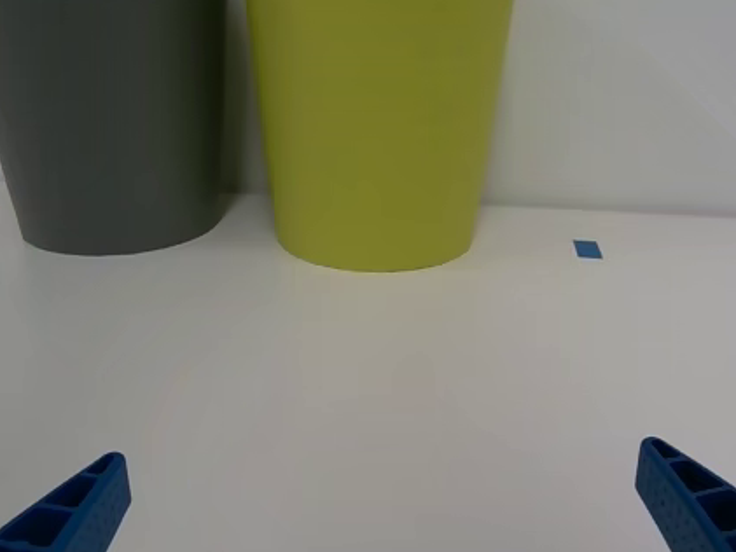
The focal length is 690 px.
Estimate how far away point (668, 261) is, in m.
0.523
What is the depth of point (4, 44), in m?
0.436
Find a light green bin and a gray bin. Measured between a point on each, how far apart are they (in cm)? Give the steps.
Light green bin: pixel (381, 89), depth ≈ 43.2 cm
Gray bin: pixel (102, 82), depth ≈ 44.9 cm
Difference across the image ≈ 18.4 cm
Depth difference = 44.9 − 43.2 = 1.7 cm
Straight-line distance = √(difference across the image² + depth difference²) = √(18.4² + 1.7²) = 18.5 cm
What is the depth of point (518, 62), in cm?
58.8
